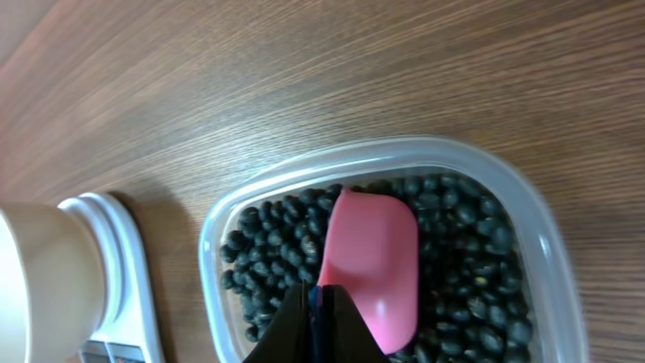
Measured in the wrist cam image, the scale at column 124, row 339's vertical distance from the end effector's aim line is 208 millimetres down.
Measured against the claw, the scale at column 124, row 339 lies left.
The depth of the scale at column 124, row 339 is 324 millimetres.
